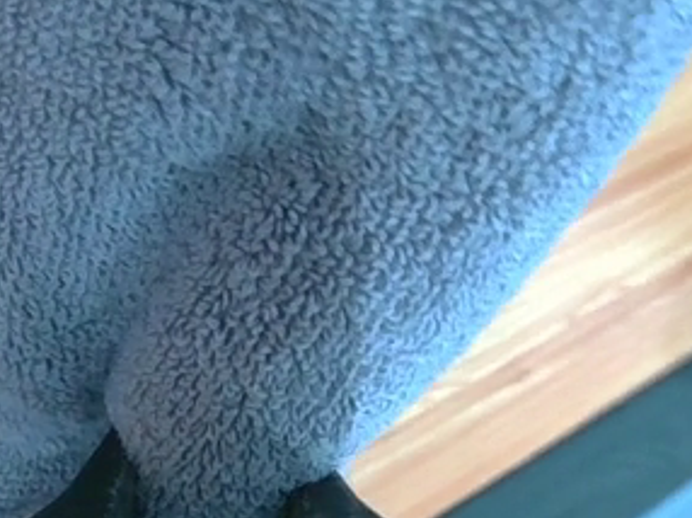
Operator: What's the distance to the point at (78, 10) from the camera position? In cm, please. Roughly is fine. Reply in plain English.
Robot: Somewhere near 11 cm.
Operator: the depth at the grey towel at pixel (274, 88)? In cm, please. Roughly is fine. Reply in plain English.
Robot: It's roughly 11 cm from the lens.
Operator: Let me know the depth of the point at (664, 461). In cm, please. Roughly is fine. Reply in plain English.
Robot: It's 47 cm away.
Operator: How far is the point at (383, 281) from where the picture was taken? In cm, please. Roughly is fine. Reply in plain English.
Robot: Approximately 11 cm.
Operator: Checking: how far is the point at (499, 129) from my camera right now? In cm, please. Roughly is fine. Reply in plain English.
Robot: It's roughly 11 cm from the lens.
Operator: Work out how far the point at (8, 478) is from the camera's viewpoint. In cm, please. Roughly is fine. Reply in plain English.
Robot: Roughly 13 cm.
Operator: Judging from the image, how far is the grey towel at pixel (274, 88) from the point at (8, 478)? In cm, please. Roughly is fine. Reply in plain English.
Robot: I get 7 cm.
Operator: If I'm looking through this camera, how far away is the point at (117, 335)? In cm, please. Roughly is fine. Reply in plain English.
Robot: Somewhere near 12 cm.
